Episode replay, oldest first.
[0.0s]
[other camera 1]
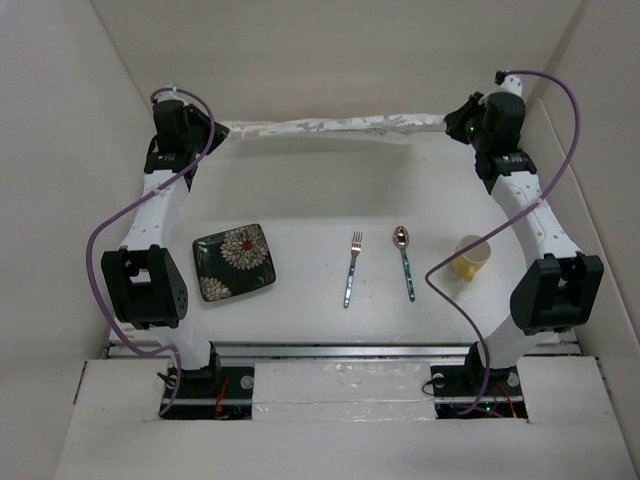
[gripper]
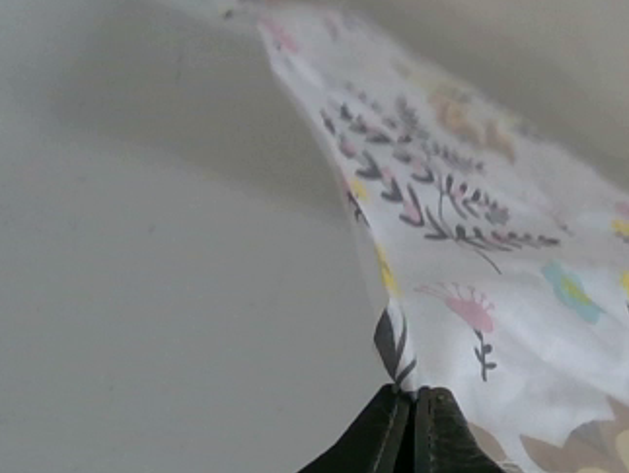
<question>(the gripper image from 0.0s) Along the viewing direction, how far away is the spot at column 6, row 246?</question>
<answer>around 36.4 centimetres</answer>
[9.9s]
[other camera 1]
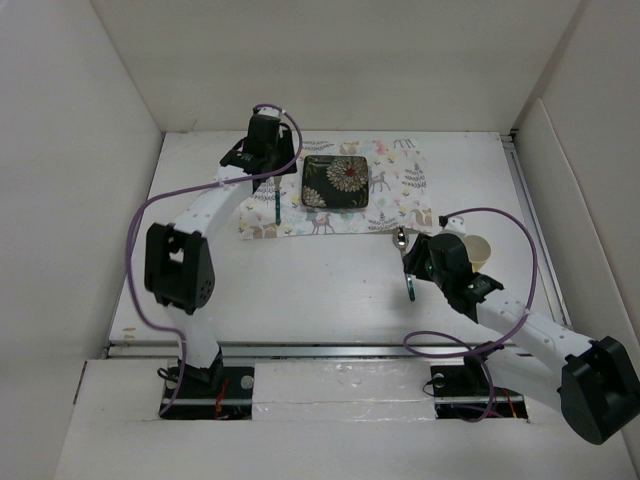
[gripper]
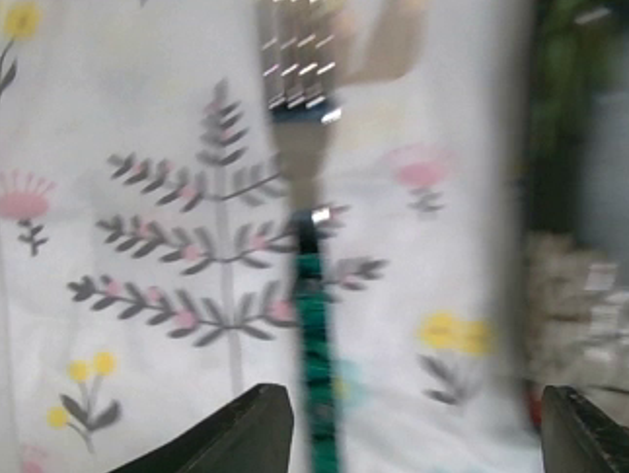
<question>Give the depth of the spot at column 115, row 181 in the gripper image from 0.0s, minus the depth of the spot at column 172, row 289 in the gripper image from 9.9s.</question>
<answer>10.8 centimetres</answer>
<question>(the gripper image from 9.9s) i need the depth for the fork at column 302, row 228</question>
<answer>around 28.9 centimetres</answer>
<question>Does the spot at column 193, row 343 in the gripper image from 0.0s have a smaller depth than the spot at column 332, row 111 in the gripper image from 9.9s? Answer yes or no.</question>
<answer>no</answer>
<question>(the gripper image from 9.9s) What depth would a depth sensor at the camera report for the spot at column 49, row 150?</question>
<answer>around 29.4 centimetres</answer>
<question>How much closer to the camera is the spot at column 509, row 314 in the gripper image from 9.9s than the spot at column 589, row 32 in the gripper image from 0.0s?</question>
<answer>14.6 centimetres</answer>
